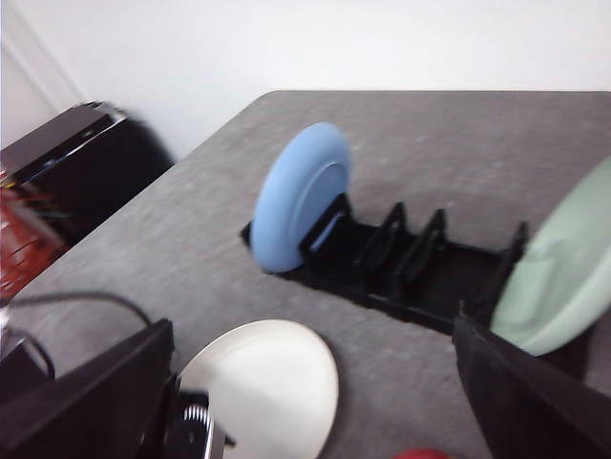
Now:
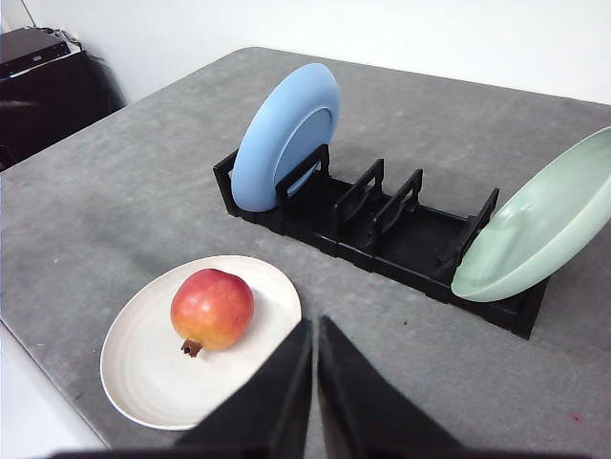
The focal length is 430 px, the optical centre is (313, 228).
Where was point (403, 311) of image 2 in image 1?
[443, 364]
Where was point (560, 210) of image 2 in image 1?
[594, 241]
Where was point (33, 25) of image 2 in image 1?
[81, 102]
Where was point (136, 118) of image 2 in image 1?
[173, 183]
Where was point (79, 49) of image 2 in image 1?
[123, 116]
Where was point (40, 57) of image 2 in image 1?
[90, 132]
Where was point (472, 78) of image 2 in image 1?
[494, 87]
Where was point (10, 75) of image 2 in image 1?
[66, 153]
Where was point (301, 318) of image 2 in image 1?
[338, 382]
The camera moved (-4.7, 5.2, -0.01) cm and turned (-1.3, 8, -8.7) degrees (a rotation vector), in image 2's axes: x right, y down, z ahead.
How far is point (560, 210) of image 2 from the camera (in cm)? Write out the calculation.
In image 1: (594, 241)
Lens distortion: small
With the camera's turn undone = (594, 241) rotated by (1.3, -8, 8.7) degrees = (511, 265)
Shift in y = 265 - 210 = 55 px
Pixels from centre = 265 - 228 = 37 px
Depth = (focal length × move down - pixels from centre × move ahead) / shift = (430 × 5.2 - 37 × (-0.01)) / 55 = (2236 - (-0.37)) / 55 = 2236.37 / 55 = 40.7 cm
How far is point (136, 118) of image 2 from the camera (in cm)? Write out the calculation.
In image 1: (173, 183)
Lens distortion: small
With the camera's turn undone = (173, 183) rotated by (1.3, -8, 8.7) degrees = (113, 144)
Shift in y = 144 - 118 = 26 px
Pixels from centre = 144 - 228 = -84 px
Depth = (focal length × move down - pixels from centre × move ahead) / shift = (430 × 5.2 - (-84) × (-0.01)) / 26 = (2236 - 0.84) / 26 = 2235.16 / 26 = 86.0 cm
